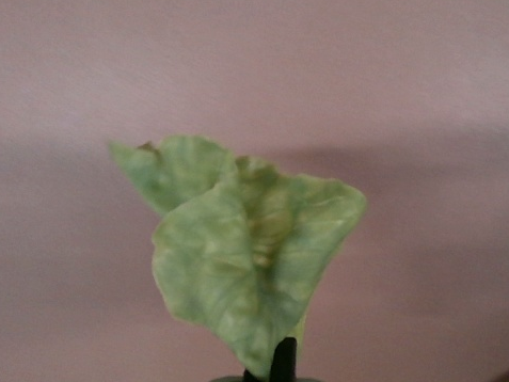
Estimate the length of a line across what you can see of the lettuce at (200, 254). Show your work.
Physical size ≈ 6.0 cm
Endpoints: (171, 313), (248, 157)
Size in pixels = √((248 - 171)² + (313 - 157)²) = 174 px
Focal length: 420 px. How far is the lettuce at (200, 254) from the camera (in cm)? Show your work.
Depth = focal length × physical size / size in pixels = 420 × 6.0 / 174 = 14.5 cm
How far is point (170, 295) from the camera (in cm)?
13.0
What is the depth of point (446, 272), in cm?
30.5
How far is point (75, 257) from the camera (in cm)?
30.0
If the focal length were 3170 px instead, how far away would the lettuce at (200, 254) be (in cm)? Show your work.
Depth = focal length × physical size / size in pixels = 3170 × 6.0 / 174 = 109.3 cm
